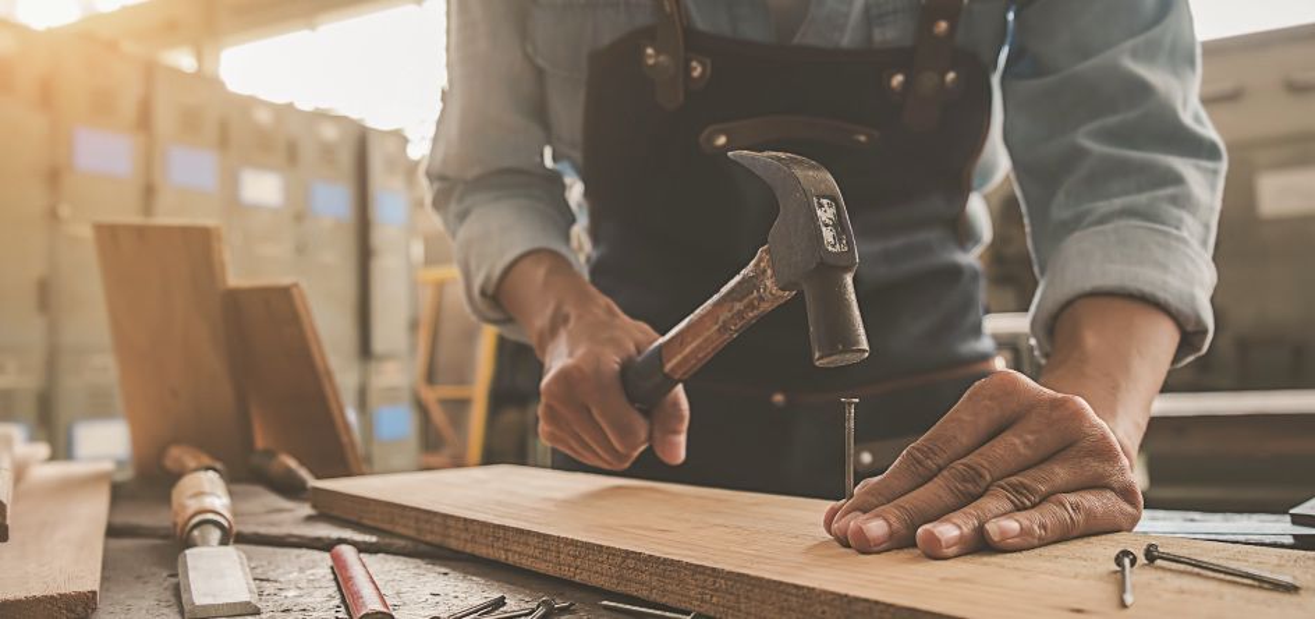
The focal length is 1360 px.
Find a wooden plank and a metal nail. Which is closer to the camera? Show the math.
Wooden plank: pixel (172, 340), depth: about 143.0 cm
Metal nail: pixel (1218, 569), depth: about 80.7 cm
Comparison: 80.7 < 143.0
Answer: metal nail
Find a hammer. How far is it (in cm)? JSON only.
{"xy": [772, 285], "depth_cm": 90.8}
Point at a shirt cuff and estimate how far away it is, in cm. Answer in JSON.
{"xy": [1130, 276], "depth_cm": 106.4}
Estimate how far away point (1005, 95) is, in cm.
127.1
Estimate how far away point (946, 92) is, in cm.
118.9
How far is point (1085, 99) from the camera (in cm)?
118.0
